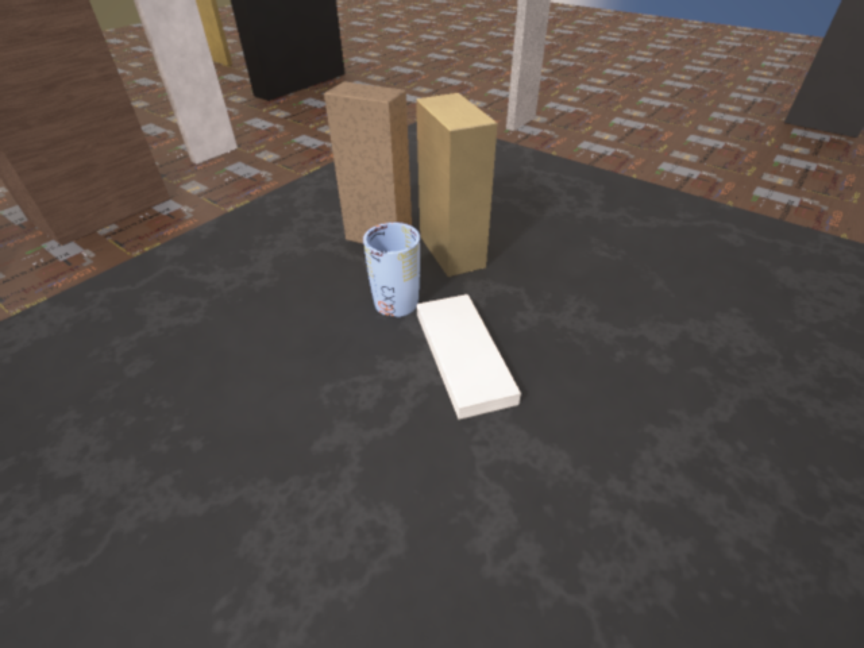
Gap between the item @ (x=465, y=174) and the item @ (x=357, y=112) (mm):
9
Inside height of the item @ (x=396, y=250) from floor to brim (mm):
65
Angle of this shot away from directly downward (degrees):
47
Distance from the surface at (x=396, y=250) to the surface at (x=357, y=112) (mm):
121
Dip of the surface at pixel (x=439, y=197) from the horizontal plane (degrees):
90
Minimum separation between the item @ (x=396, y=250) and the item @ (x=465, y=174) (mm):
37
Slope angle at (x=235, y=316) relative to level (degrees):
0
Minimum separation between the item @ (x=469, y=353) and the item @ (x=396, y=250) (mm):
7
